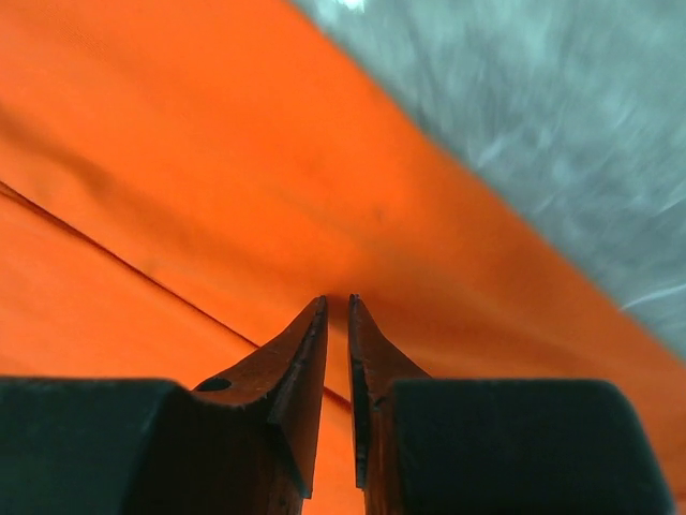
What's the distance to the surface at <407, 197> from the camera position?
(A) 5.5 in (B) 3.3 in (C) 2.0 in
(A)
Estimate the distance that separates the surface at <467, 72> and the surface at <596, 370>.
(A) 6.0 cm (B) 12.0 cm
(B)
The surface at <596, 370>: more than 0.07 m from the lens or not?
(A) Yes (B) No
(A)
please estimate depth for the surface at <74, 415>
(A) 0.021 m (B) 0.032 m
(B)
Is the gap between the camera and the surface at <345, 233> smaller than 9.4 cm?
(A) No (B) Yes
(A)
